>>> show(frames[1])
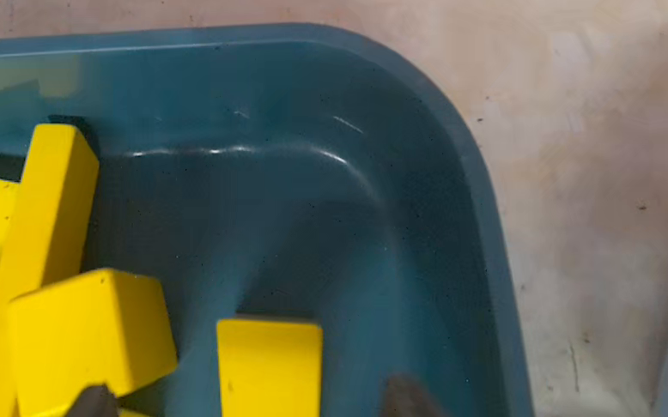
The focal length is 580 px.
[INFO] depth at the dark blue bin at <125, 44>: 149 millimetres.
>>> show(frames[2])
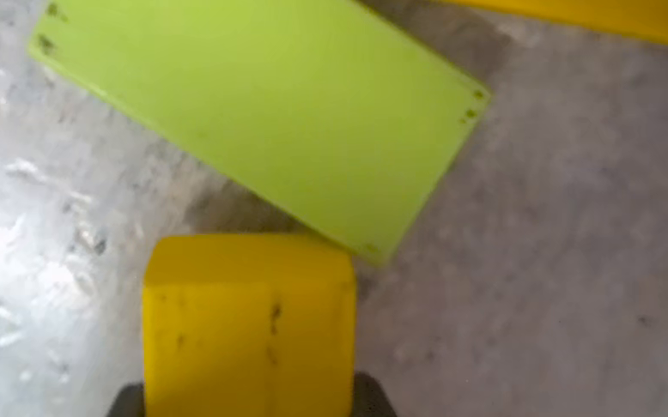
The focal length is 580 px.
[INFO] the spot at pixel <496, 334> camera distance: 115 millimetres.
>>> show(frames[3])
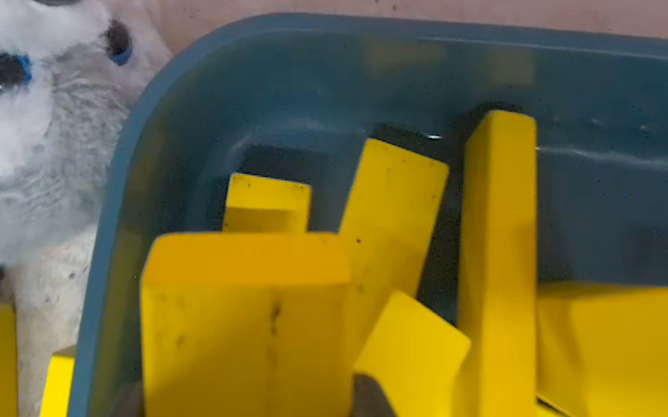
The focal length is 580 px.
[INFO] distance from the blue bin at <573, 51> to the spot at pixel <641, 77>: 24 millimetres.
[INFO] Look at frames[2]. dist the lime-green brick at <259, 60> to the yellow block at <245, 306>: 31 millimetres.
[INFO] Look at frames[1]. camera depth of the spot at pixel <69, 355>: 142 millimetres.
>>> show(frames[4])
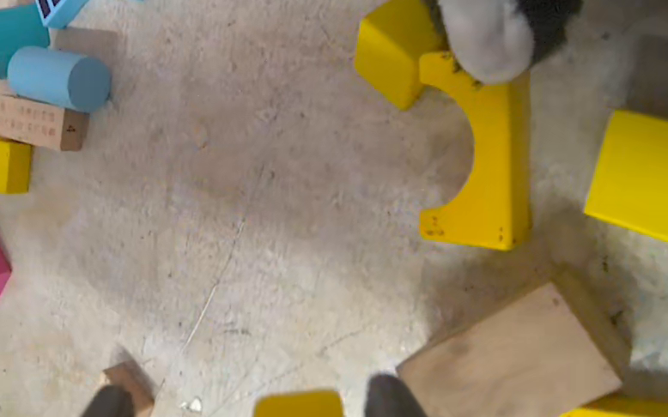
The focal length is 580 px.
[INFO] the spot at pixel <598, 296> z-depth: 207 millimetres.
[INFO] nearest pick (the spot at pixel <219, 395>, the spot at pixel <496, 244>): The spot at pixel <496, 244>.
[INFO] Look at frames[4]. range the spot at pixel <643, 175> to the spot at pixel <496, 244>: 43 millimetres.
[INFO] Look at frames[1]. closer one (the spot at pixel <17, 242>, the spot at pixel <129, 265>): The spot at pixel <17, 242>.
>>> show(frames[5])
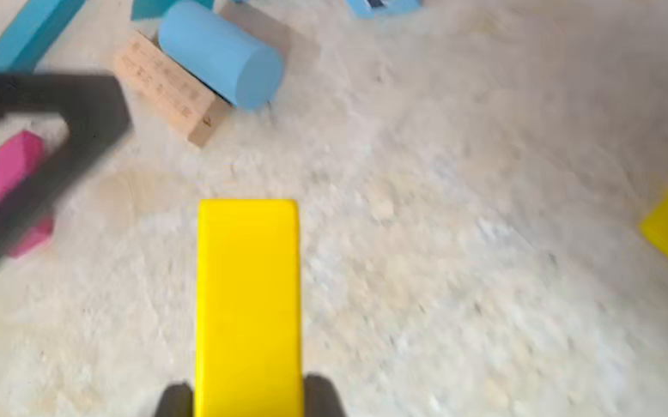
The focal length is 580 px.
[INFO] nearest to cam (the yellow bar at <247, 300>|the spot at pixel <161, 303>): The yellow bar at <247, 300>.
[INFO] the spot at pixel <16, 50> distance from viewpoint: 324 millimetres.
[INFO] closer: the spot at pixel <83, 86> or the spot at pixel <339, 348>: The spot at pixel <83, 86>.
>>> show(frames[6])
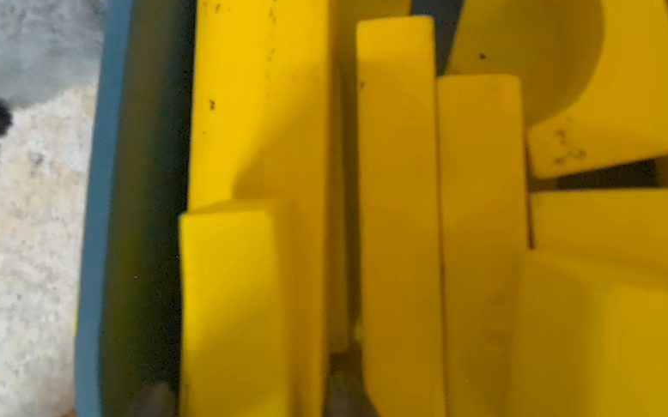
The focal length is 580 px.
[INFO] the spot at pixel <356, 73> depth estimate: 118 millimetres.
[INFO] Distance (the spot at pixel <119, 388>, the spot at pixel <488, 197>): 77 millimetres.
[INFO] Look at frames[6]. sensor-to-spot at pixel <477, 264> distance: 117 millimetres.
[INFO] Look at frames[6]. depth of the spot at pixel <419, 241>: 117 millimetres.
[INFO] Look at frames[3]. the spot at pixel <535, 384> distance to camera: 175 millimetres.
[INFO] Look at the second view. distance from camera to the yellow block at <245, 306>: 81 millimetres.
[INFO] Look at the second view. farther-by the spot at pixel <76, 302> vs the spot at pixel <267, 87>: 21 millimetres.
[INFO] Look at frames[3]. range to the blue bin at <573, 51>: 164 millimetres.
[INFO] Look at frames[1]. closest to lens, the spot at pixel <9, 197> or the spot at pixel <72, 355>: The spot at pixel <72, 355>.
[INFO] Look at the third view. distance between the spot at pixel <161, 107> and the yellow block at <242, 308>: 96 millimetres.
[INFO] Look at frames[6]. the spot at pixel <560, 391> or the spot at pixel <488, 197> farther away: The spot at pixel <488, 197>.
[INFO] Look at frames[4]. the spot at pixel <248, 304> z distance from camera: 273 millimetres.
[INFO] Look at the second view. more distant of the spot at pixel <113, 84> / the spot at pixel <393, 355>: The spot at pixel <393, 355>.
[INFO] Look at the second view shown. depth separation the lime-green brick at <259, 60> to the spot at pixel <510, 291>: 35 millimetres.
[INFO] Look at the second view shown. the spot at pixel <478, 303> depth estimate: 112 millimetres.
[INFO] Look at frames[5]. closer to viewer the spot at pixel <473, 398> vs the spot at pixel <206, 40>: The spot at pixel <473, 398>.
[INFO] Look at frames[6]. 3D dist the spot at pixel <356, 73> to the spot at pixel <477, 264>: 41 millimetres.
